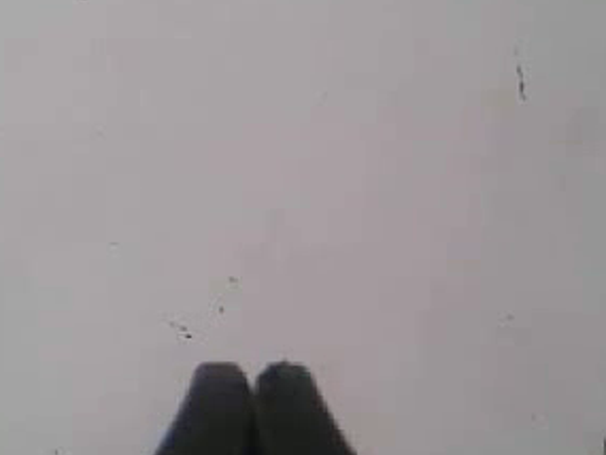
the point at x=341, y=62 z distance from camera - 468 millimeters
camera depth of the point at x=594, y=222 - 408 millimeters
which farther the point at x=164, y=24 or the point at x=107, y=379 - the point at x=164, y=24
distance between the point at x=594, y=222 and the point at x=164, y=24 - 204 millimeters
